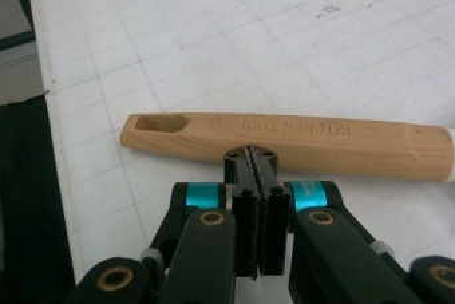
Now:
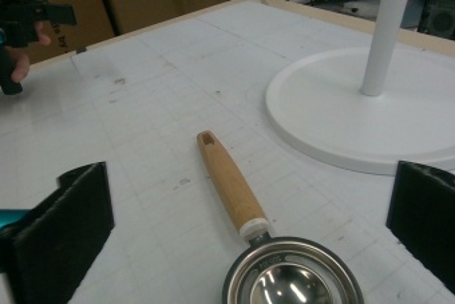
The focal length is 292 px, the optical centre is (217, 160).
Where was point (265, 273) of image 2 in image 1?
out of view
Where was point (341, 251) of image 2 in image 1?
out of view
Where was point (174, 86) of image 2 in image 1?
out of view
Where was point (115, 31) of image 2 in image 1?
out of view
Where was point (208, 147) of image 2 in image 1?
out of view
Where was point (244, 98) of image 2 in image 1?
out of view
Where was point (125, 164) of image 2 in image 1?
out of view
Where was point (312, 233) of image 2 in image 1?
out of view
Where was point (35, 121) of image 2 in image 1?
out of view
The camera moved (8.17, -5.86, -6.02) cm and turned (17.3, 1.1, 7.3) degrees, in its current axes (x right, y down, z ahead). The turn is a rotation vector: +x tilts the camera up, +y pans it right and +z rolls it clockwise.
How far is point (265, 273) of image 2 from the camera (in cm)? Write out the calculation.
Same point in image 1: out of view, so can't triangulate
Depth by eye ≈ 16.7 cm
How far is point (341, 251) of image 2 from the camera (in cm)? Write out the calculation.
Same point in image 1: out of view, so can't triangulate
Depth by eye ≈ 18.1 cm
